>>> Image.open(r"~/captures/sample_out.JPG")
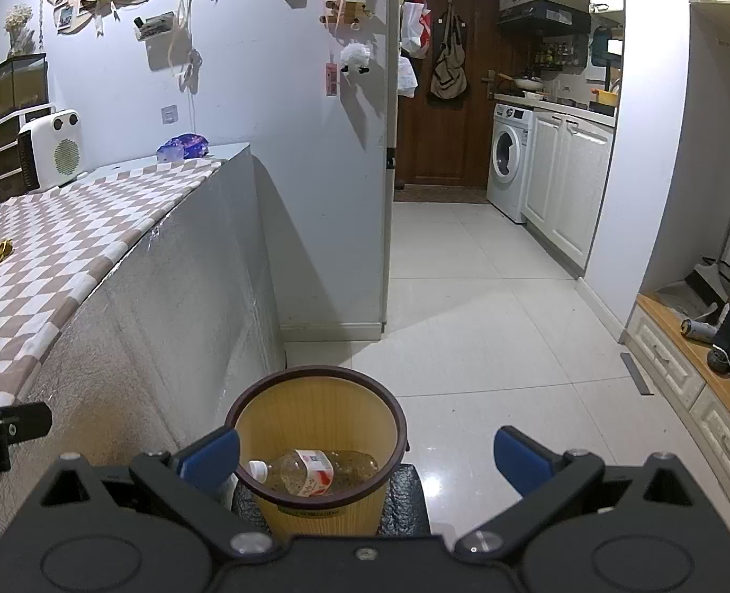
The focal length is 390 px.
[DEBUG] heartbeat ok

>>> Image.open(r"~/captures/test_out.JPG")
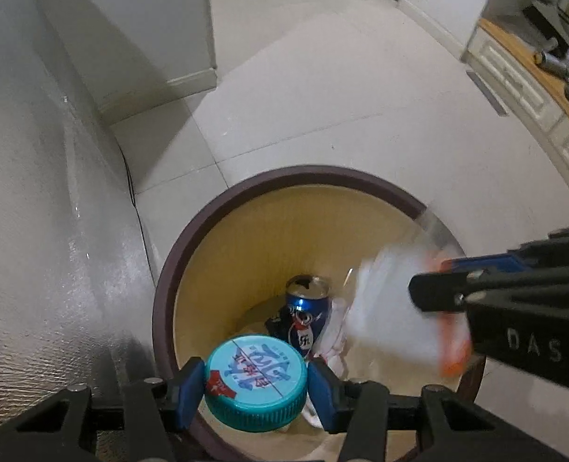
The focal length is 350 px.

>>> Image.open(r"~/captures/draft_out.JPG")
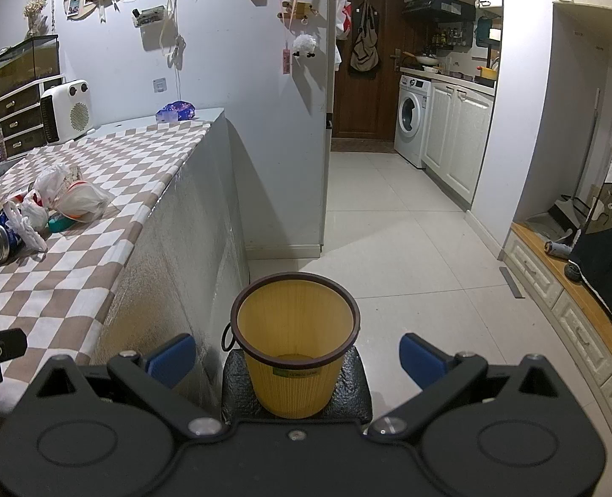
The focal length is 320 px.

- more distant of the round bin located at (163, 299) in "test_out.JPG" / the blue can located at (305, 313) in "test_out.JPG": The blue can.
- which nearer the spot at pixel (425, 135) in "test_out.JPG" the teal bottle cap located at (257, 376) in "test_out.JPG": The teal bottle cap located at (257, 376) in "test_out.JPG".
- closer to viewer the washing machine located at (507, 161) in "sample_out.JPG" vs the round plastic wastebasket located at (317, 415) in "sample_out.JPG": The round plastic wastebasket.
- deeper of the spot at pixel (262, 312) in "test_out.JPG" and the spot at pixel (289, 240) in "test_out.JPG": The spot at pixel (262, 312) in "test_out.JPG".
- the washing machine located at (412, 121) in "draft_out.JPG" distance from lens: 9 feet.
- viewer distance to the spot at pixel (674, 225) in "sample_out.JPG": 4 feet.
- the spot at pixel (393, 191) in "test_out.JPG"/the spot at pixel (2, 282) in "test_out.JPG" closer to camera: The spot at pixel (2, 282) in "test_out.JPG".
